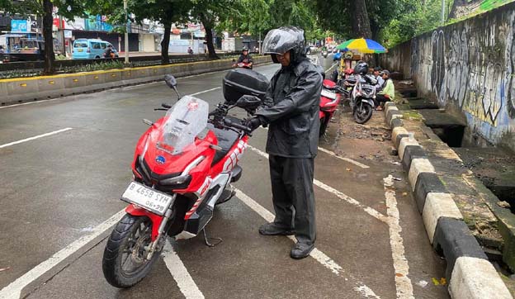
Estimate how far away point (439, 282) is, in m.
3.520
